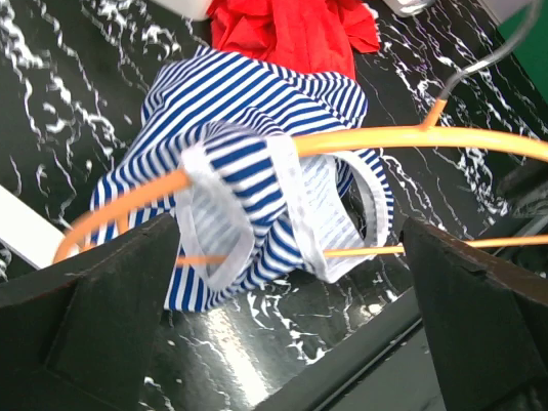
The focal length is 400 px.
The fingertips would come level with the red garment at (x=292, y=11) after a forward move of 35.5 centimeters.
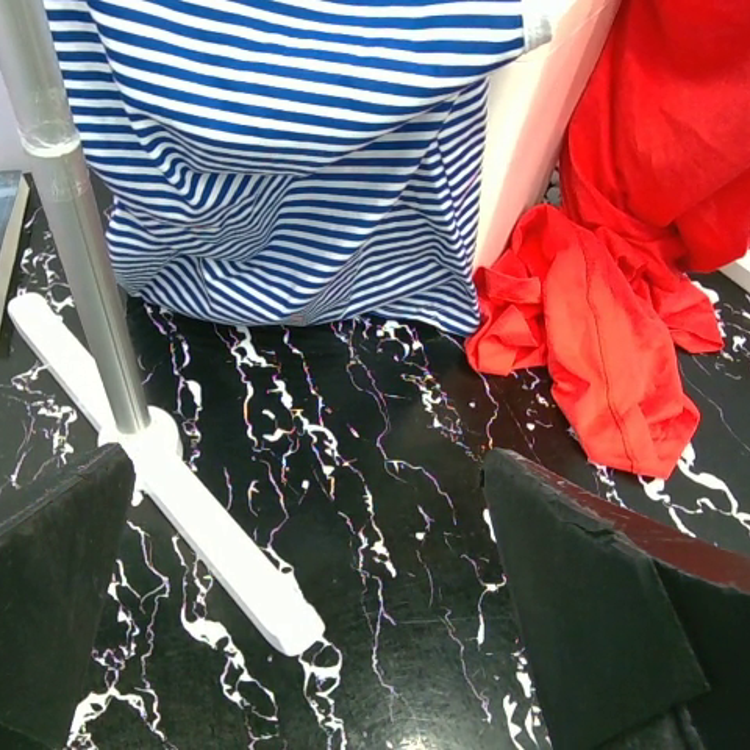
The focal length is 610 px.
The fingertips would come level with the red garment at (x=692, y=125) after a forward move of 32.7 centimeters.
